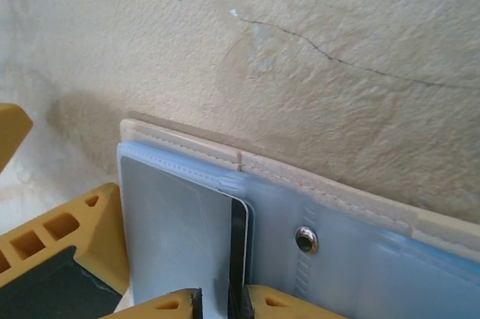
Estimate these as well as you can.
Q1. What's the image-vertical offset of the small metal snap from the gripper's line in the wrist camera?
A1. 1.0 inches up

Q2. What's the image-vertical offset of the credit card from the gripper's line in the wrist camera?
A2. 0.5 inches up

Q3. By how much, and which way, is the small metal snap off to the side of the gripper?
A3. 0.8 inches right

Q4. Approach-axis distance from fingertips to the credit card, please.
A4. 0.6 inches

